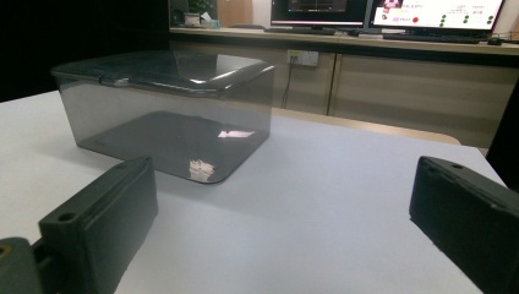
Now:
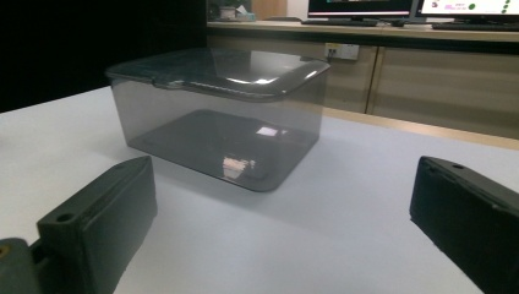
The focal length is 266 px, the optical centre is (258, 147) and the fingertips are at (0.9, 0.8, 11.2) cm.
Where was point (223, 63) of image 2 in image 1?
[172, 63]
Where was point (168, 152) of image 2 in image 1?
[119, 151]
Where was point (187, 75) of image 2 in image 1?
[134, 73]
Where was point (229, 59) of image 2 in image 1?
[181, 60]
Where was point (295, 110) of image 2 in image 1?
[241, 107]
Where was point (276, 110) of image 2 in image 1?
[220, 106]
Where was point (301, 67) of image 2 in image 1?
[249, 67]
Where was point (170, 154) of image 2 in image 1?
[122, 153]
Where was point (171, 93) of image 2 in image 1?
[120, 92]
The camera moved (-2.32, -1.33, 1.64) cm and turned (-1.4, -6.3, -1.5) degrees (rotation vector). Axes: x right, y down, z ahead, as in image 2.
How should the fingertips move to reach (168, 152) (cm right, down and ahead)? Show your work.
Match in image 1: (119, 151)
Lens distortion: small
Corrected for the turn = (119, 151) rotated by (1.4, 6.3, 1.5) degrees = (154, 141)
Disparity in x = 154 - 168 = -14 px
Pixels from centre = 154 - 258 = -104 px
Depth = (focal length × move right - pixels from centre × move ahead) / disparity = (266 × (-2.32) - (-104) × 1.64) / (-14) = (-617.12 - (-170.56)) / (-14) = -446.56 / (-14) = 31.9 cm
Right of the camera = (x - centre x) × depth / focal length = (168 - 258) × 31.9 / 266 = -10.8 cm
Down from the camera = (y - centre y) × depth / focal length = (152 - 147) × 31.9 / 266 = 0.6 cm
Offset = (right, down, depth) - fingertips = (-10.8, 0.6, 31.9) - (0.9, 0.8, 11.2) = (-11.7, -0.2, 20.7) cm
Is that point where the fingertips would close? no
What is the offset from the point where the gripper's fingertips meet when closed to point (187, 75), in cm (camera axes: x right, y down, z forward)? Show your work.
Match in image 1: (134, 73)
Lens distortion: small
Corrected for the turn = (134, 73) rotated by (1.4, 6.3, 1.5) degrees = (169, 67)
Disparity in x = 169 - 187 = -18 px
Pixels from centre = 169 - 258 = -89 px
Depth = (focal length × move right - pixels from centre × move ahead) / disparity = (266 × (-2.32) - (-89) × 1.64) / (-18) = (-617.12 - (-145.96)) / (-18) = -471.16 / (-18) = 26.2 cm
Right of the camera = (x - centre x) × depth / focal length = (187 - 258) × 26.2 / 266 = -7.0 cm
Down from the camera = (y - centre y) × depth / focal length = (75 - 147) × 26.2 / 266 = -7.1 cm
Offset = (right, down, depth) - fingertips = (-7.0, -7.1, 26.2) - (0.9, 0.8, 11.2) = (-7.9, -7.9, 15.0) cm
Is that point where the fingertips would close? no
